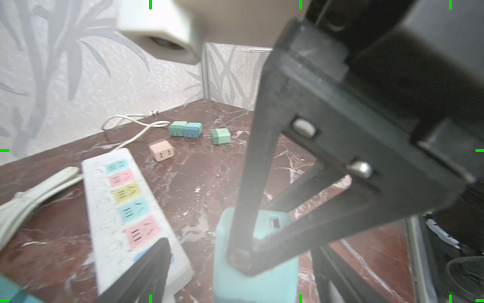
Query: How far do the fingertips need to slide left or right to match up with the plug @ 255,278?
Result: right: 0.3 in
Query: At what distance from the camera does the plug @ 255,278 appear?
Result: 3.2 in
